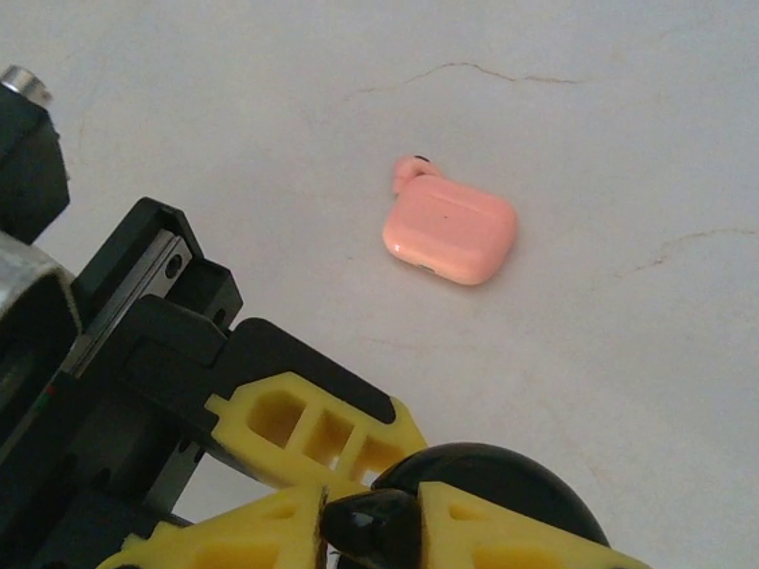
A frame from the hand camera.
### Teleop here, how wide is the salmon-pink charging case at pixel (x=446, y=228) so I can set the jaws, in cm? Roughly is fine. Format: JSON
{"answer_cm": 6}

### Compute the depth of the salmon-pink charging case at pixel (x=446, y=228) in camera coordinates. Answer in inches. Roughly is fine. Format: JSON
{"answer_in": 10}

